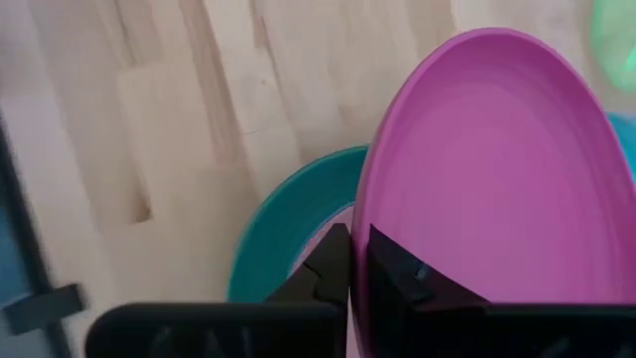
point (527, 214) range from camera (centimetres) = 16
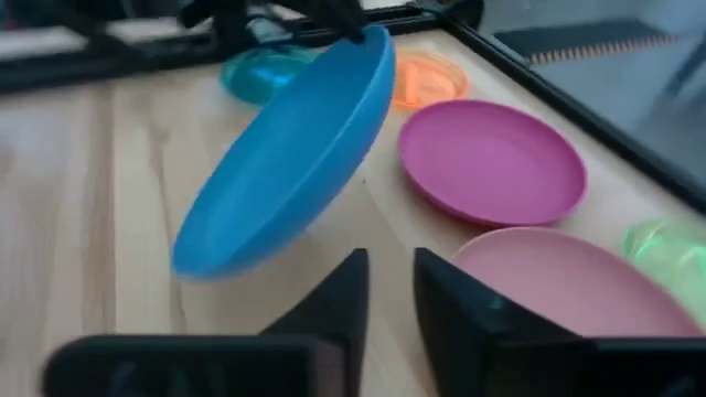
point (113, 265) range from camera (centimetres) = 29
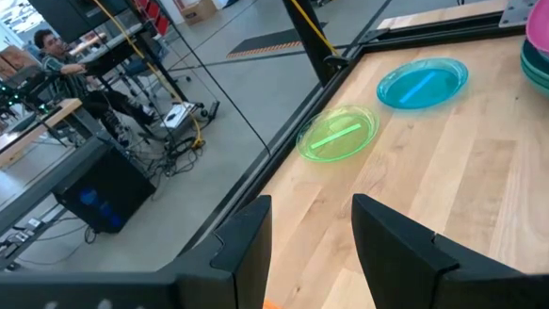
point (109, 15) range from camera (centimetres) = 241
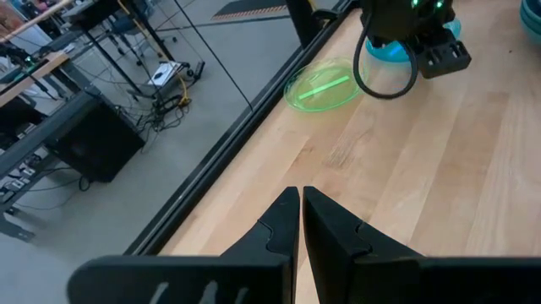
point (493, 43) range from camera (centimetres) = 42
